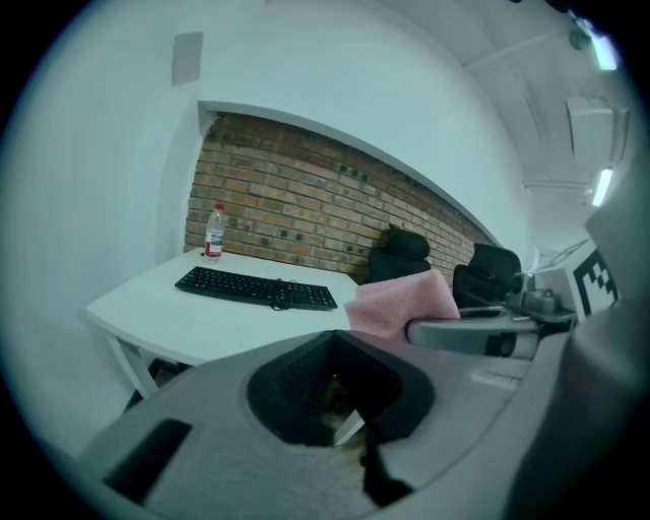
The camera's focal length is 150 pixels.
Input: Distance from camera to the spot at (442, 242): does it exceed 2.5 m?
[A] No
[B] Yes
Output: A
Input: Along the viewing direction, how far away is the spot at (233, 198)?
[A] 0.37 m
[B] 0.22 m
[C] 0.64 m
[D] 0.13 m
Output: C
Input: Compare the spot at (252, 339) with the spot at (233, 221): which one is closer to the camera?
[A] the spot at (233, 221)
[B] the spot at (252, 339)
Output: B
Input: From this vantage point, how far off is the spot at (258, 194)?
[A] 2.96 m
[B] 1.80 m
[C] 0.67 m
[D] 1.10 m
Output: C
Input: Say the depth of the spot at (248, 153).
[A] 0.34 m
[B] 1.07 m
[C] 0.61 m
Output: C
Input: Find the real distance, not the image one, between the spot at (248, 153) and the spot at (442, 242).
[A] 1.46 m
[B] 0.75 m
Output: A
